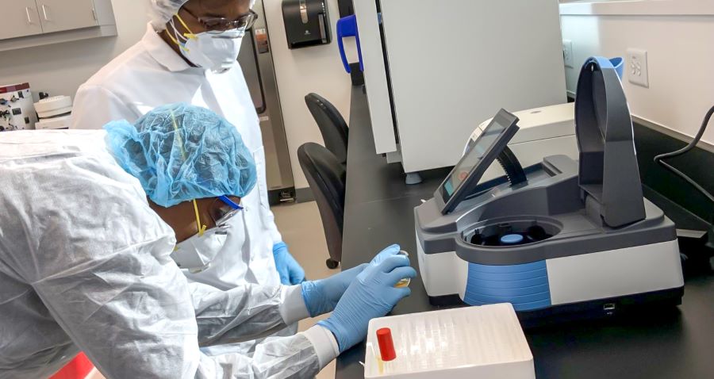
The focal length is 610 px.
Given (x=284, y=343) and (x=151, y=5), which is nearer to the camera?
(x=284, y=343)

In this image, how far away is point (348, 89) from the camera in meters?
4.17

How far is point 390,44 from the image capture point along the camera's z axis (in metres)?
1.48

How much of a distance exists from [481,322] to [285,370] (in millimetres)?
383

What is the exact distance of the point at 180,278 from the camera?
927mm

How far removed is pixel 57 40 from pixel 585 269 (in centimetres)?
398

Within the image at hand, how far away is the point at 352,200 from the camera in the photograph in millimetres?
1640

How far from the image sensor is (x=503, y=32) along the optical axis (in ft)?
4.80

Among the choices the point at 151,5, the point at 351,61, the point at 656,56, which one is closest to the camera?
the point at 656,56

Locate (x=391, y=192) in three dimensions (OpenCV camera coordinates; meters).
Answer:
(0.09, 0.01, 1.64)

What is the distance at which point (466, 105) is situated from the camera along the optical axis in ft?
4.93

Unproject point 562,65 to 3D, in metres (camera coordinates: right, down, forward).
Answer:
(0.49, -0.30, 1.48)

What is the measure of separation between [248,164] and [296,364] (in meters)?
0.41

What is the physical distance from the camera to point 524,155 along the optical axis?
1254 millimetres

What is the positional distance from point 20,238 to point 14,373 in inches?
12.4

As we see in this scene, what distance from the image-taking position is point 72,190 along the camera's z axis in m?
0.82

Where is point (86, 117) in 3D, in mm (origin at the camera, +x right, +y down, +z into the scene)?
(-648, -172, 1467)

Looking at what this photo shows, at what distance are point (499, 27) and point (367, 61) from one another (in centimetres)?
32

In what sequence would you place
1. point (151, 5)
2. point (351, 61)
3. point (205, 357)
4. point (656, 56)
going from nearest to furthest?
1. point (205, 357)
2. point (656, 56)
3. point (151, 5)
4. point (351, 61)

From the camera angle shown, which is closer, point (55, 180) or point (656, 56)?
point (55, 180)

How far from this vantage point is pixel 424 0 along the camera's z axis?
1.45m

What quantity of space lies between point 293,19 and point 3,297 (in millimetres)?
3332

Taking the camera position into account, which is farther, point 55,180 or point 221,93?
point 221,93
